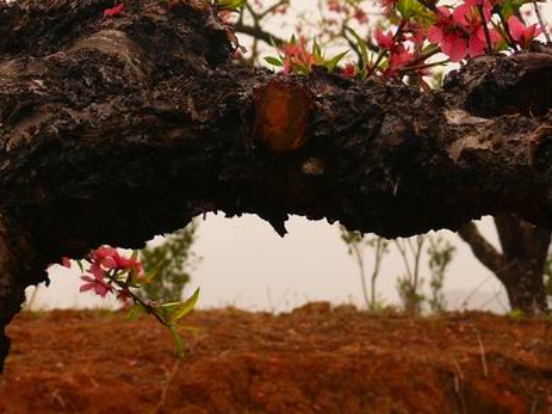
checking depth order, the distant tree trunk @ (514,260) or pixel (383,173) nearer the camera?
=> pixel (383,173)
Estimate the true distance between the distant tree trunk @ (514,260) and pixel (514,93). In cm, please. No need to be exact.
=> 242 cm
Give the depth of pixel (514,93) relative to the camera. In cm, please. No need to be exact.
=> 108 cm
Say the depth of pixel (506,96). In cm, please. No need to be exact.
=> 107 cm
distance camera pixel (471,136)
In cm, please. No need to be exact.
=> 95 cm
